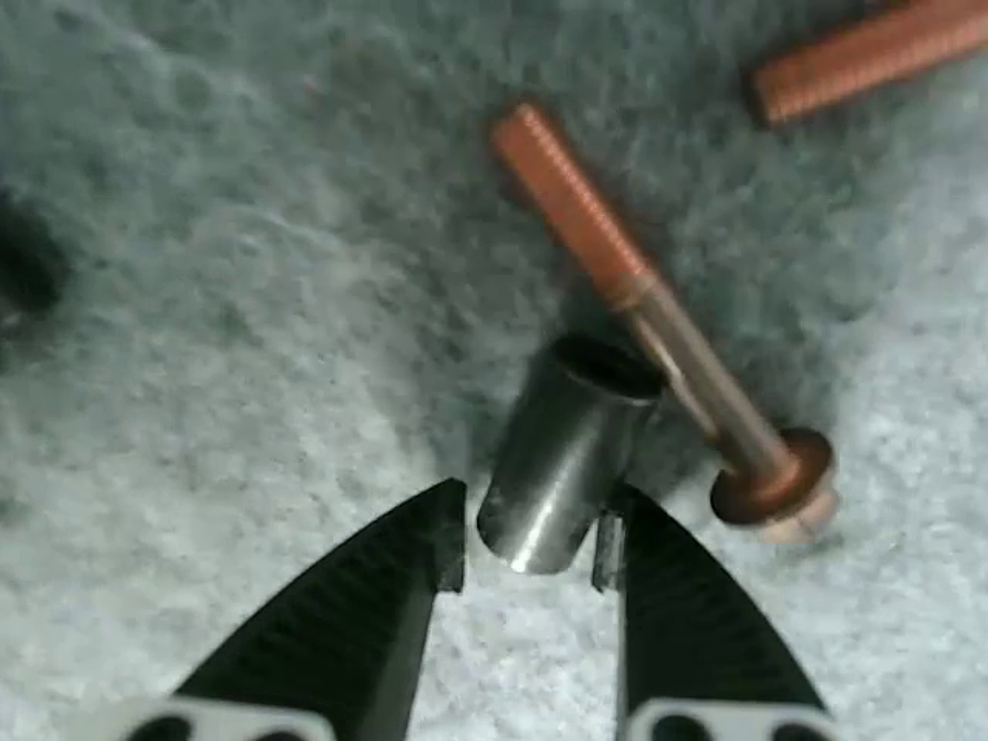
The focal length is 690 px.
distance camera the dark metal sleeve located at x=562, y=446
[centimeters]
Depth: 10 centimeters.
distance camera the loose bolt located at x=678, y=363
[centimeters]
Depth: 10 centimeters.
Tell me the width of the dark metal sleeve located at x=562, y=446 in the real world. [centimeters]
Around 2 centimeters across.
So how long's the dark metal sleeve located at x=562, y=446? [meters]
About 0.04 meters, I think.
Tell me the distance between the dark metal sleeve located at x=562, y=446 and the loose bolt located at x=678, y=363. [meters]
Best guess: 0.02 meters.
